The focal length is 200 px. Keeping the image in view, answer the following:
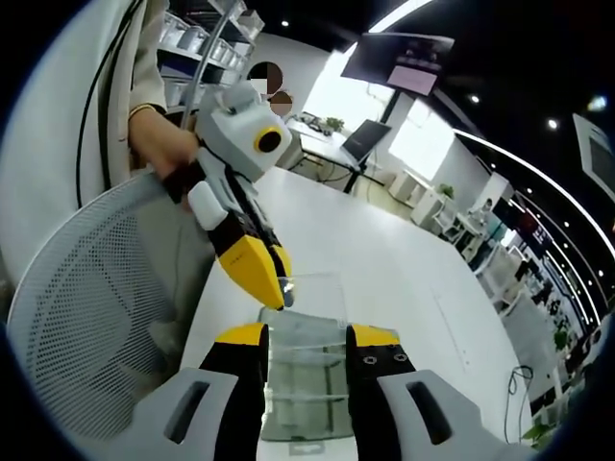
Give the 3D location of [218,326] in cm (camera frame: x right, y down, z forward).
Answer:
(-11.6, 11.8, 22.8)

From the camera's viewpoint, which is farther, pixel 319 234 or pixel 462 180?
pixel 462 180

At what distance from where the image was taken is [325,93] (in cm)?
372.4

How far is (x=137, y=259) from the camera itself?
0.545ft

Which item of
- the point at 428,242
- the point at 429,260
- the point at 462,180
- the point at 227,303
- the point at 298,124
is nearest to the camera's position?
the point at 227,303

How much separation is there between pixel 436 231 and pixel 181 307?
12.542ft

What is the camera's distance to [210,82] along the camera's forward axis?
0.387 feet

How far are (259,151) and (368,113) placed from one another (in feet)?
15.73

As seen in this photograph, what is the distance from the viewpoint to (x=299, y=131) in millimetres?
2071

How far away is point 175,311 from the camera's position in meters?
0.21

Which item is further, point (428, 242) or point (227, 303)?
point (428, 242)

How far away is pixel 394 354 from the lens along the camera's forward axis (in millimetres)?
69

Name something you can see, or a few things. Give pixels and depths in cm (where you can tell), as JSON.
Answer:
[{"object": "mesh chair", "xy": [87, 318]}, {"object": "divider", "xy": [312, 303]}, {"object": "box", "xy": [307, 408], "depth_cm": 18.1}]

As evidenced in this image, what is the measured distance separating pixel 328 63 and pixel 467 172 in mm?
4694

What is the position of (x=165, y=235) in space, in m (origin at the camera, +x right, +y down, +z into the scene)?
(-0.179, 0.001, 0.211)

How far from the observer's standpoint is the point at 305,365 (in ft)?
0.76

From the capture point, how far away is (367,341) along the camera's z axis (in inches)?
3.33

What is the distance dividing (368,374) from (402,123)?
5.33 metres
